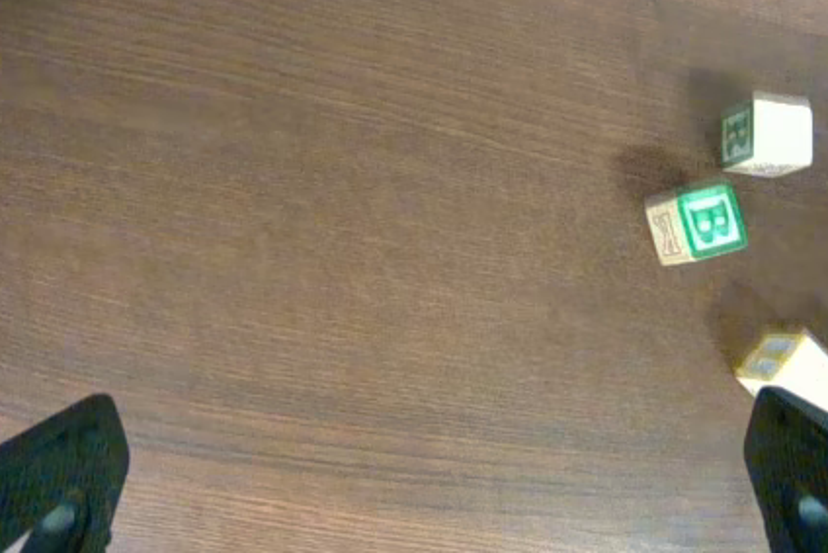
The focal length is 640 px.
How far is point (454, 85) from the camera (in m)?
0.32
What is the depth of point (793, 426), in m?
0.08
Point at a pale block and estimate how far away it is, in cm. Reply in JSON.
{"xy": [766, 126], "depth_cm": 30.6}
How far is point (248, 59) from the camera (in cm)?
31.1
